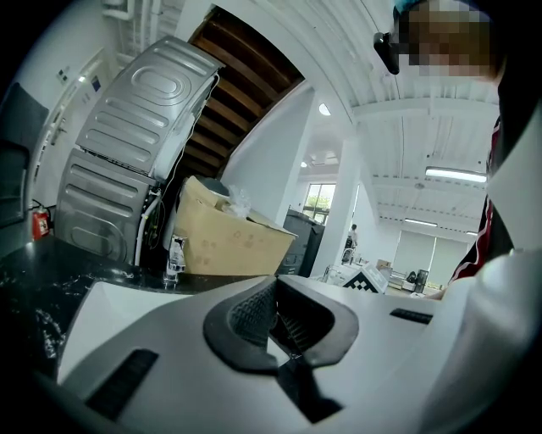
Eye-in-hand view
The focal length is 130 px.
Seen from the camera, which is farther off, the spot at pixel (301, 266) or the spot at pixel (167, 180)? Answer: Farther: the spot at pixel (301, 266)
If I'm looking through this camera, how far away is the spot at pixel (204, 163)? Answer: It's 1.936 meters away.
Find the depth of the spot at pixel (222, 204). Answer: It's roughly 0.932 meters from the lens.
